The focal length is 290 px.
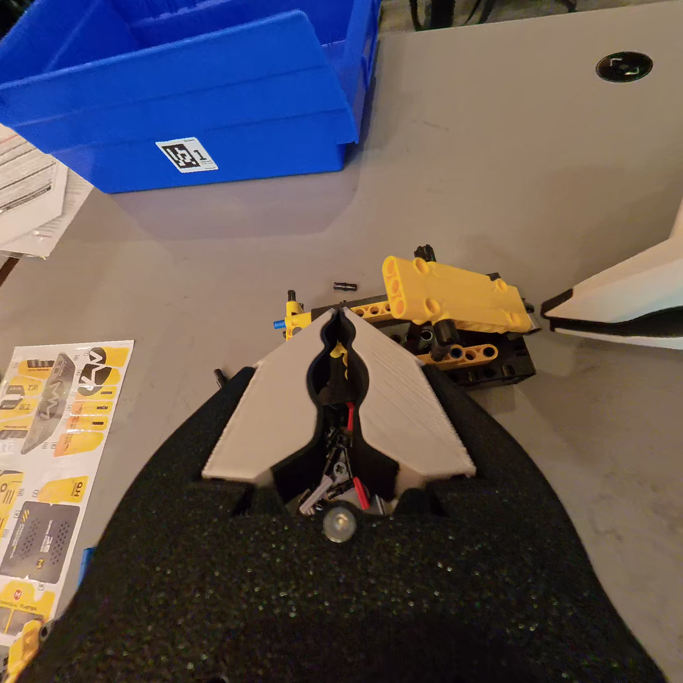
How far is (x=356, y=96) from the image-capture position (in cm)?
20.3

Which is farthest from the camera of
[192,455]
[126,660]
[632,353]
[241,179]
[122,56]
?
[241,179]

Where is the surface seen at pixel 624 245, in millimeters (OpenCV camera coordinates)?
(169, -58, 171)

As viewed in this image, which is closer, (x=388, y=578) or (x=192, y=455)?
(x=388, y=578)

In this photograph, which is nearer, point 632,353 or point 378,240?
point 632,353

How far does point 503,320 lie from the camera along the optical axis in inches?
4.69

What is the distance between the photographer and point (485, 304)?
0.117 m

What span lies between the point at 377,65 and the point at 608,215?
0.841 ft

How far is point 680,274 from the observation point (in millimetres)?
87

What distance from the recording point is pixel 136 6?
1.002 ft

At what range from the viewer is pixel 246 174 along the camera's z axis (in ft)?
0.848

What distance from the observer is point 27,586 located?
0.180 meters

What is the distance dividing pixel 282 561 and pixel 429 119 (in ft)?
1.011

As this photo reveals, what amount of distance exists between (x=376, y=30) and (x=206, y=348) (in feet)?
0.997

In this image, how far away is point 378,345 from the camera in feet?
0.349

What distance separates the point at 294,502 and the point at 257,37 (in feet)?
0.836

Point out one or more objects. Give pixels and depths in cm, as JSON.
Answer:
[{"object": "half-built yellow-and-black plastic brick assembly", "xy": [443, 314], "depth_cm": 10.3}]

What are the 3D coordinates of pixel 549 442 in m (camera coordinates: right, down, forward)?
(0.106, 0.051, 0.146)
